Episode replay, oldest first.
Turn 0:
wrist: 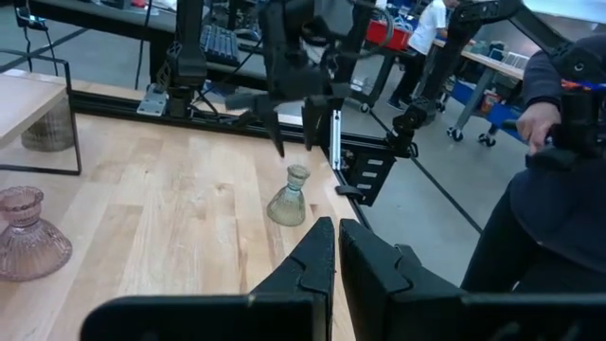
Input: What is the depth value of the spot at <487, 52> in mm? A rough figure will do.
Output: Along the camera's viewing axis, the spot at <487, 52> is 4331 mm out.
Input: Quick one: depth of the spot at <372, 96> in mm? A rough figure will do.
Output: Looking through the camera, the spot at <372, 96> is about 3997 mm away.
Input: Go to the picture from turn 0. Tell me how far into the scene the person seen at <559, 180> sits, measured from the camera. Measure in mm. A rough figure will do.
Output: The person seen at <559, 180> lies at roughly 678 mm from the camera.
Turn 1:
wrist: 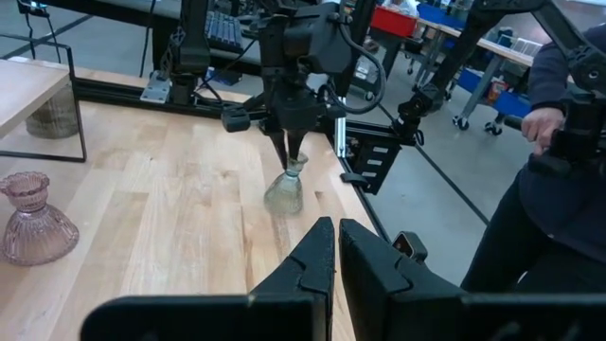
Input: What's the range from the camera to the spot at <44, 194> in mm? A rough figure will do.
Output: From the viewpoint of this photo, the spot at <44, 194> is 320 mm away.
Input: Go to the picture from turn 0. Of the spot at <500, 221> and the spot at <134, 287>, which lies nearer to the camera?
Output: Comparing the spot at <500, 221> with the spot at <134, 287>, the nearer to the camera is the spot at <134, 287>.
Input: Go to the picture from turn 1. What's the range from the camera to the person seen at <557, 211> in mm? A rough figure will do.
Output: The person seen at <557, 211> is at a depth of 730 mm.
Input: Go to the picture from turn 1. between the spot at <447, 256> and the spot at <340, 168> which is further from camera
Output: Between the spot at <447, 256> and the spot at <340, 168>, the greater distance from the camera belongs to the spot at <447, 256>.
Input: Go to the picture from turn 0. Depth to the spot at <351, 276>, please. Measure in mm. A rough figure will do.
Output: The range from the camera to the spot at <351, 276> is 86 mm.
